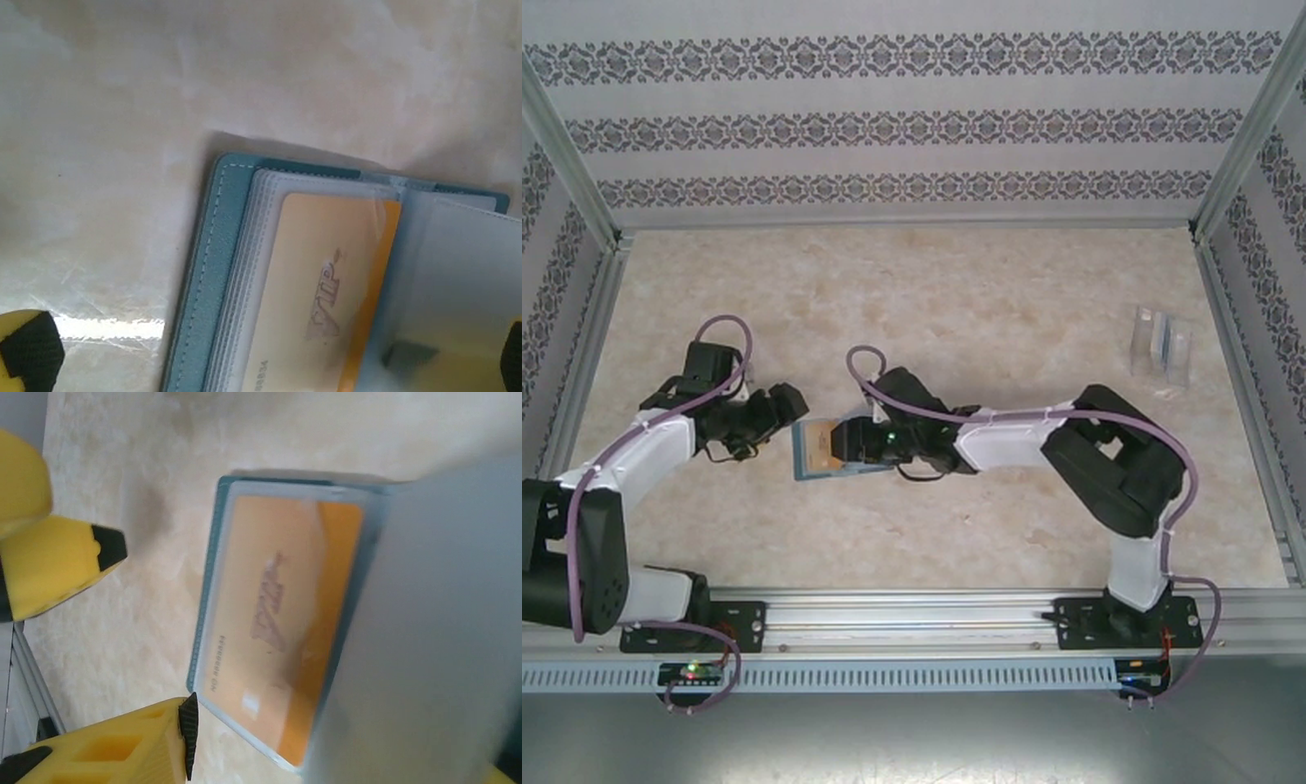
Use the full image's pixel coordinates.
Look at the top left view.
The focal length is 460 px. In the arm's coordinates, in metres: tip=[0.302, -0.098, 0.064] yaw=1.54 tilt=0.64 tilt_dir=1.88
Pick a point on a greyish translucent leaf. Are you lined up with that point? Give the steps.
Greyish translucent leaf: pixel (482, 281)
Going straight down, the gripper lands at: (176, 246)
Error right in the image ≈ 0.105 m
Error up in the image ≈ -0.029 m
Image right, in the arm's axes = (cos(yaw), sin(yaw)) = (cos(1.54), sin(1.54)) = (0.031, 1.000)
Image up, in the arm's axes = (-sin(yaw), cos(yaw)) = (-1.000, 0.031)
Move = error right · image right + error up · image up = 0.105 · (0.031, 1.000) + (-0.029) · (-1.000, 0.031) = (0.032, 0.104) m
New position = tip + move = (0.302, -0.098) + (0.032, 0.104) = (0.334, 0.006) m
Length of the move = √(0.032² + 0.104²) = 0.109 m
Lined up (within 0.02 m)? 0.109 ≥ 0.02, so no
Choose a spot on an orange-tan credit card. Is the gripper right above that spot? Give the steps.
Orange-tan credit card: pixel (319, 316)
Going straight down, the gripper lands at: (176, 246)
Error right in the image ≈ 0.044 m
Error up in the image ≈ -0.033 m
Image right, in the arm's axes = (cos(yaw), sin(yaw)) = (cos(1.54), sin(1.54)) = (0.031, 1.000)
Image up, in the arm's axes = (-sin(yaw), cos(yaw)) = (-1.000, 0.031)
Move = error right · image right + error up · image up = 0.044 · (0.031, 1.000) + (-0.033) · (-1.000, 0.031) = (0.034, 0.043) m
New position = tip + move = (0.302, -0.098) + (0.034, 0.043) = (0.336, -0.055) m
Length of the move = √(0.034² + 0.043²) = 0.055 m
Lined up (within 0.02 m)? 0.055 ≥ 0.02, so no
